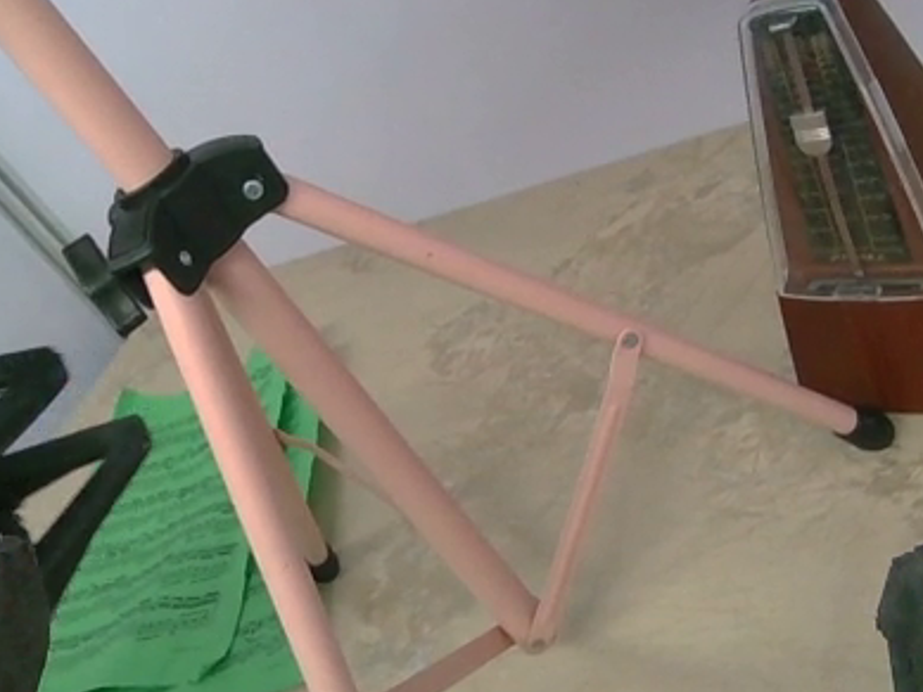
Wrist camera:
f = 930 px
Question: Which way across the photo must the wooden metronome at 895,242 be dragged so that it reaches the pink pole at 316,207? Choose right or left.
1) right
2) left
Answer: 2

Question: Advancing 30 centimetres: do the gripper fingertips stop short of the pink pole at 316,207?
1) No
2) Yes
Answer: 1

